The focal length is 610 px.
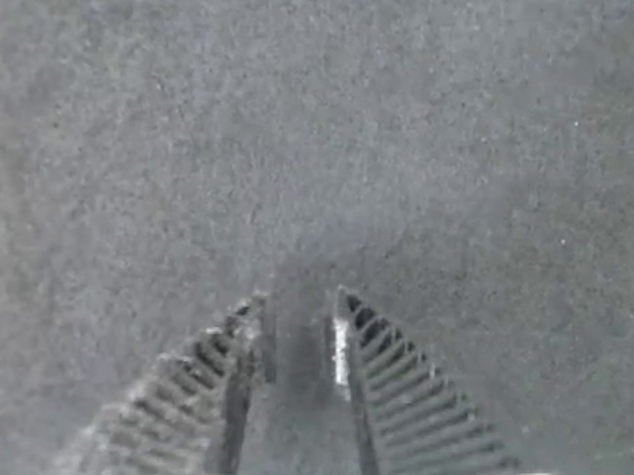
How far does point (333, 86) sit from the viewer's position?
13.9 centimetres

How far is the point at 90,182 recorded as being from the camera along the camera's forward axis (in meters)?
0.134

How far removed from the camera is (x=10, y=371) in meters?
0.134

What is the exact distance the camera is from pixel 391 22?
0.141 metres

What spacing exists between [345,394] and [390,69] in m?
0.074

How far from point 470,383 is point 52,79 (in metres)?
0.116

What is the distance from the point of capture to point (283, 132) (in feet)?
0.454

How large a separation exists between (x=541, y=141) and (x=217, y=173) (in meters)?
0.076

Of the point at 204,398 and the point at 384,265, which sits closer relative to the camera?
the point at 204,398

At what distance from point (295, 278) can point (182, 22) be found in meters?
0.062

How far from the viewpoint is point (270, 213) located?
139mm

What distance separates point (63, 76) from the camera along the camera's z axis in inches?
5.23

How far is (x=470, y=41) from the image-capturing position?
143mm

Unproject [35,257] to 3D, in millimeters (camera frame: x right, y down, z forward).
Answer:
(-61, 4, 134)

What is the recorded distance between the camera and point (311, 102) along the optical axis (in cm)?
13.9

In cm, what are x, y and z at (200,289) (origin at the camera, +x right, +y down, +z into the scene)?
(-2.6, 1.2, 13.8)

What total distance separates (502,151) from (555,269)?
1.23 inches

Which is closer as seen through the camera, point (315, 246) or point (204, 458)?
point (204, 458)

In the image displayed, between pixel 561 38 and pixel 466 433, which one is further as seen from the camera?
pixel 561 38

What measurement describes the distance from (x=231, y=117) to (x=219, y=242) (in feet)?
0.092

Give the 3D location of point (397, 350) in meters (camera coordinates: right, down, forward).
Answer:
(0.014, 0.020, 0.108)
